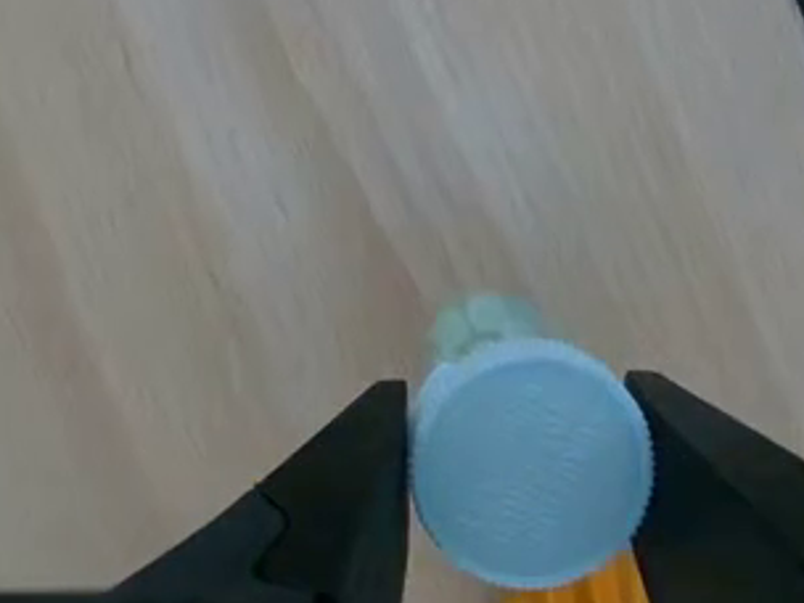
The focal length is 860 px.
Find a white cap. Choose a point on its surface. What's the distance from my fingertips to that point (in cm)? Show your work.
Where the fingertips would meet: pixel (513, 415), depth ≈ 10.9 cm
White cap: pixel (530, 435), depth ≈ 9.3 cm
Forward = object depth - fingertip depth = 9.3 - 10.9 = -1.6 cm
Right of the fingertips ≈ 0.0 cm
Down from the fingertips ≈ -0.1 cm
Straight-line distance = sqrt(forward^2 + right^2 + down^2) = sqrt((-1.6)^2 + 0.0^2 + (-0.1)^2) = 1.6 cm
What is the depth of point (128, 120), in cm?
16.2
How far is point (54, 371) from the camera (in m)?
0.16
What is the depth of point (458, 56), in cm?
16.2
